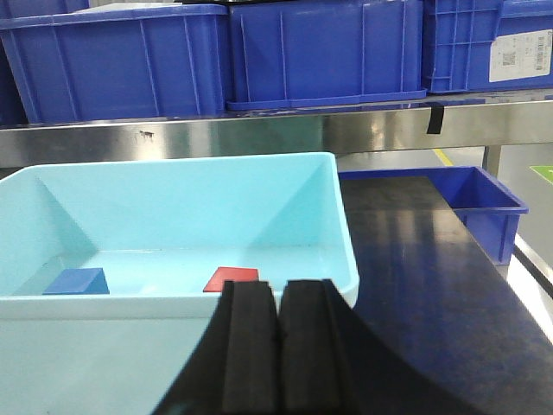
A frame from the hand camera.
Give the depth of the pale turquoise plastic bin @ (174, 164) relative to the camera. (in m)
0.426 meters or so.
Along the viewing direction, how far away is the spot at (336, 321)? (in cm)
Approximately 9.5 centimeters.
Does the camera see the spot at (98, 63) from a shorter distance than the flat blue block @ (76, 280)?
no
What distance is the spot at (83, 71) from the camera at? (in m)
The camera is 0.669 meters from the spot at (83, 71).
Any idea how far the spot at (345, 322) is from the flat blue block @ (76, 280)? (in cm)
About 31.3 centimeters.
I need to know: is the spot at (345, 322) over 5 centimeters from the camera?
yes
